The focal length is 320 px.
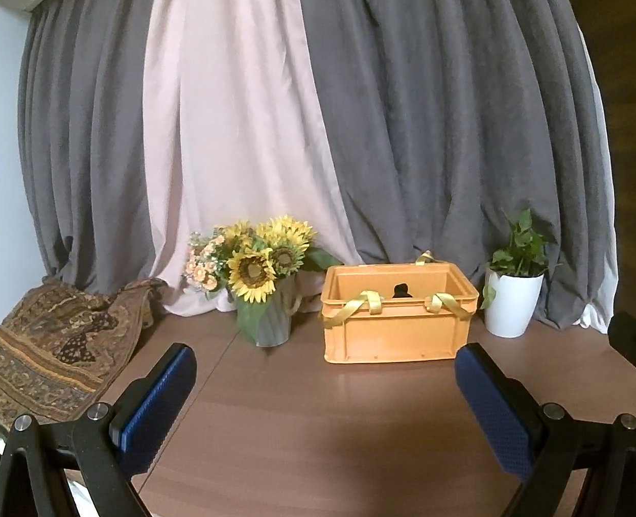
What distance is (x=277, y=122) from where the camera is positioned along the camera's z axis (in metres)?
0.640

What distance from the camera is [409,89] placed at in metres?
0.579

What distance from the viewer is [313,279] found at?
77.9cm

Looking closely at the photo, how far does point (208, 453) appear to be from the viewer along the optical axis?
380mm

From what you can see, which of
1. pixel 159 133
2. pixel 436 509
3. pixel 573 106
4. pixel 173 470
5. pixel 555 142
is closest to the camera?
pixel 436 509

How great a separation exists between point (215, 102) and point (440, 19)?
0.542 metres

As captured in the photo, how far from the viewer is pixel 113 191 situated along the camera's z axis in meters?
0.705

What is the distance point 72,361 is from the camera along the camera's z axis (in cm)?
52.9

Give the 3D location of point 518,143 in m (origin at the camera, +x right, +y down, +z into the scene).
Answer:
(0.437, -0.250, 0.550)

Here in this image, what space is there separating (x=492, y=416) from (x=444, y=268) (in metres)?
0.633

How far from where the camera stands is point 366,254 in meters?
0.808

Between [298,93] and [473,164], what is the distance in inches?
16.39

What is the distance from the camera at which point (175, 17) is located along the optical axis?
561 millimetres

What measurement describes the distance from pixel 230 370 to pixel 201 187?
0.413 metres

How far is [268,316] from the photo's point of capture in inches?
24.51

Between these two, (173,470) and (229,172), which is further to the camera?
(229,172)

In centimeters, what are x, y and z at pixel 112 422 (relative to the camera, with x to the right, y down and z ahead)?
(-5.4, 4.3, 6.1)

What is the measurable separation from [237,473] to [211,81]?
29.74 inches

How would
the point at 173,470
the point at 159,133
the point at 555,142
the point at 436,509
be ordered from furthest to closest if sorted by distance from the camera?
1. the point at 159,133
2. the point at 555,142
3. the point at 173,470
4. the point at 436,509

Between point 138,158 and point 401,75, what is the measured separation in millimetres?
686

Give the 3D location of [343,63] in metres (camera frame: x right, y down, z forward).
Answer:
(0.054, -0.426, 0.590)

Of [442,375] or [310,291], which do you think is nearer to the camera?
[442,375]

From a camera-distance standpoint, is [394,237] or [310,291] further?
[310,291]
